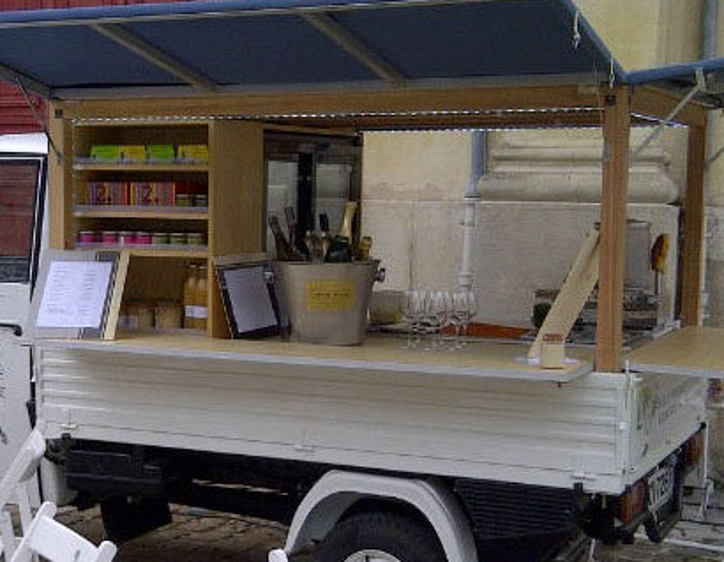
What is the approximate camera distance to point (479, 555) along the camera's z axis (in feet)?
16.8

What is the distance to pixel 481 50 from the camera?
499cm

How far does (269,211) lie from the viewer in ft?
20.3

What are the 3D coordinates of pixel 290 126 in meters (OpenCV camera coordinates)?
(-0.32, -0.70, 6.36)

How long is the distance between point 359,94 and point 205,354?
118 cm

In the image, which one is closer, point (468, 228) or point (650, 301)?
point (650, 301)

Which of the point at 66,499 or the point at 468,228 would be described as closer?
the point at 66,499

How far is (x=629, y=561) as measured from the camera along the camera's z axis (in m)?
6.67

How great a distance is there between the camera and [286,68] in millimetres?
5487

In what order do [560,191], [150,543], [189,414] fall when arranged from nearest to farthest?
[189,414] < [150,543] < [560,191]

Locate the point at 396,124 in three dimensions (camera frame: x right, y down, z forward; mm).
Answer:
(159, -724, 6535)

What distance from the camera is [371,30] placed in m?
4.91

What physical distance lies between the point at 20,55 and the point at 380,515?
7.67 ft

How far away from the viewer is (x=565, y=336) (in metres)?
4.91

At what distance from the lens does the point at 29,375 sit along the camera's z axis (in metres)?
6.08

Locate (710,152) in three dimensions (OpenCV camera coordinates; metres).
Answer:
(2.04, -0.75, 8.33)

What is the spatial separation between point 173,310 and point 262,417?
87 cm

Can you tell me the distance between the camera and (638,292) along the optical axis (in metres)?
6.00

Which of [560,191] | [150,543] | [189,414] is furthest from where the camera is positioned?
[560,191]

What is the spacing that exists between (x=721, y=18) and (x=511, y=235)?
68.9 inches

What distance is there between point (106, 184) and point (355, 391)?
155 cm

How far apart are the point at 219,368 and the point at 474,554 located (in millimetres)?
1194

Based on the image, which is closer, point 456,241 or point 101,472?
point 101,472
